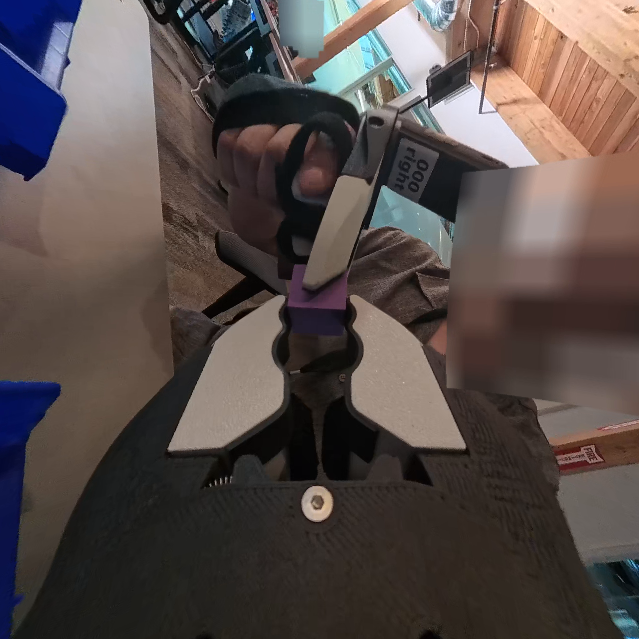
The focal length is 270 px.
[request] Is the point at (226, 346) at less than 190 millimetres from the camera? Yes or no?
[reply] Yes.
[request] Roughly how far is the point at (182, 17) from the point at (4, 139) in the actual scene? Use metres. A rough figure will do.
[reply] 3.92 metres.
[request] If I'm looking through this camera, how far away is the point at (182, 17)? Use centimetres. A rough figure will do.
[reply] 262 centimetres.
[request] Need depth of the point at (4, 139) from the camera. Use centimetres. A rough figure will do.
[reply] 16 centimetres.
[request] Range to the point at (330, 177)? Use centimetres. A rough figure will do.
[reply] 14 centimetres.
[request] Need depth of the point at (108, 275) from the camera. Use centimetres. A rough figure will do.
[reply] 24 centimetres.
